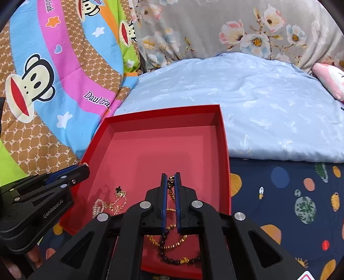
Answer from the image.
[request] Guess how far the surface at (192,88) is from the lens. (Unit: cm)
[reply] 44.5 centimetres.
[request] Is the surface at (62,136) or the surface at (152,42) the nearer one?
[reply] The surface at (62,136).
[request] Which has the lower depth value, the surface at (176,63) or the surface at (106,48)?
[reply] The surface at (106,48).
